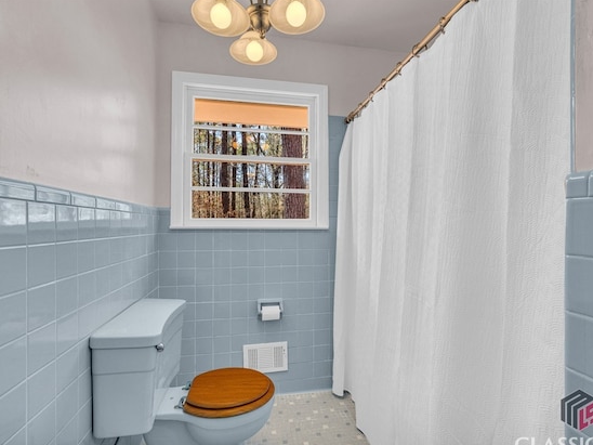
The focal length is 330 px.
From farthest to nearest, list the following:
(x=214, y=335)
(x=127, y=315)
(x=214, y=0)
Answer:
(x=214, y=335)
(x=127, y=315)
(x=214, y=0)

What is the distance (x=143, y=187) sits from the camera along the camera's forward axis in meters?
1.84

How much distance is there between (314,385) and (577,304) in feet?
6.56

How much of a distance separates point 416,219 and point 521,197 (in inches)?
19.4

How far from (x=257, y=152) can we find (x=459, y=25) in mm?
1540

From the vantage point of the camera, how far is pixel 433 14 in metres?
2.04

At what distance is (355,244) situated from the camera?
2.03m

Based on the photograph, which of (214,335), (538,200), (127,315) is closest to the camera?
(538,200)

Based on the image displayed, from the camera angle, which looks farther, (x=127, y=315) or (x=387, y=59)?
(x=387, y=59)

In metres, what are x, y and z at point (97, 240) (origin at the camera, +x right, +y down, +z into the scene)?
(-0.73, 0.07, 1.22)

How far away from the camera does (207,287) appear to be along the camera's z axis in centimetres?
215

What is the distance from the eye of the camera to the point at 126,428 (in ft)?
3.92

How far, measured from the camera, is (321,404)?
82.8 inches

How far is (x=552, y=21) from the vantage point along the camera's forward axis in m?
0.73

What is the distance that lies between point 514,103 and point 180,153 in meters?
1.89

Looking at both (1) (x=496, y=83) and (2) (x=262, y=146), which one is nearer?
(1) (x=496, y=83)

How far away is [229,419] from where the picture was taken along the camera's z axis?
4.26 ft

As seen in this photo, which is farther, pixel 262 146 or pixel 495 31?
pixel 262 146

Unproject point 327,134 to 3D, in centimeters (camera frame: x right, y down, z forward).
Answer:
(22, -62, 233)

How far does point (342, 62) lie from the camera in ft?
7.80

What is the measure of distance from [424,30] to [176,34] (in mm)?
1644

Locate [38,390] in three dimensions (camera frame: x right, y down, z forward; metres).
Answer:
(-0.66, 0.43, 0.85)

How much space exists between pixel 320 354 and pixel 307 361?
10cm
